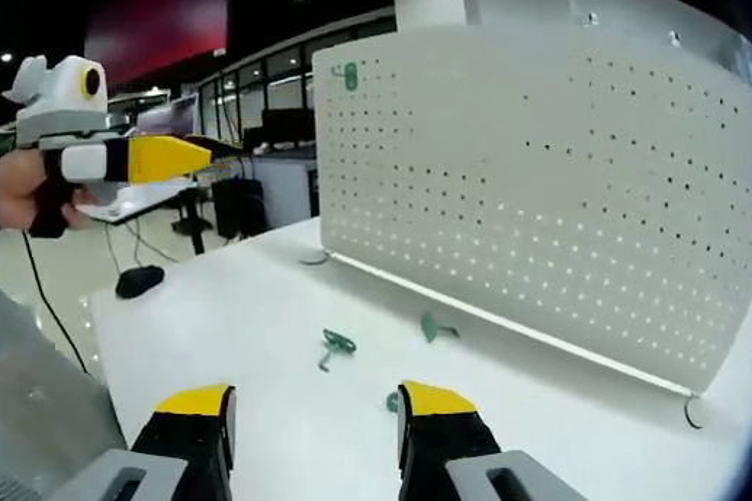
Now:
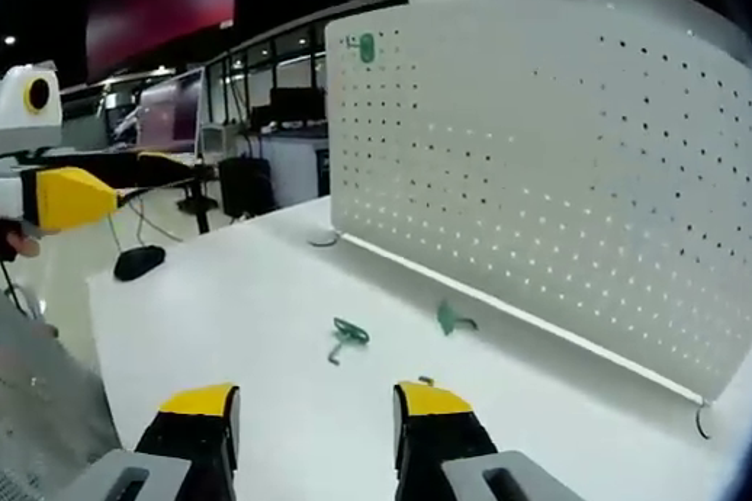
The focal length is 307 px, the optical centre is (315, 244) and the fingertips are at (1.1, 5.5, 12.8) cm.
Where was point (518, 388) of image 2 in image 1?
[499, 389]
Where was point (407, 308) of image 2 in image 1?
[392, 319]
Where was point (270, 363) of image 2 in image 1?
[264, 371]
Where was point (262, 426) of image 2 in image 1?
[257, 429]
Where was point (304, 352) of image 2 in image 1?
[295, 360]
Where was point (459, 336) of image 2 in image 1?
[441, 343]
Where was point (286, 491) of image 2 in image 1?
[280, 488]
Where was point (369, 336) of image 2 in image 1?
[356, 346]
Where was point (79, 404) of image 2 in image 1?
[82, 414]
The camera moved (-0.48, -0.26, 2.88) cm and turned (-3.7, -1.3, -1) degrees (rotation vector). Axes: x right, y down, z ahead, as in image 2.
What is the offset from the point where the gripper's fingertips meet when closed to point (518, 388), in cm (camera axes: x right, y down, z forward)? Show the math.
In image 1: (499, 389)
Lens distortion: too large to triangulate
Depth by eye: about 22.2 cm
Right of the camera: about 19.4 cm
Down from the camera: about 13.8 cm
From the fingertips = (right, down, depth) - fingertips = (19.4, 13.8, 22.2) - (1.1, 5.5, 12.8) = (18.3, 8.3, 9.4) cm
If I closed now, would that point be between the fingertips? no
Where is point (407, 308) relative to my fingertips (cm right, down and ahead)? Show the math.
In image 1: (392, 319)
Lens distortion: too large to triangulate
Depth by eye: about 35.4 cm
Right of the camera: about 11.0 cm
Down from the camera: about 7.8 cm
From the fingertips = (right, down, depth) - fingertips = (11.0, 7.8, 35.4) - (1.1, 5.5, 12.8) = (9.9, 2.3, 22.6) cm
If I closed now, would that point be between the fingertips? no
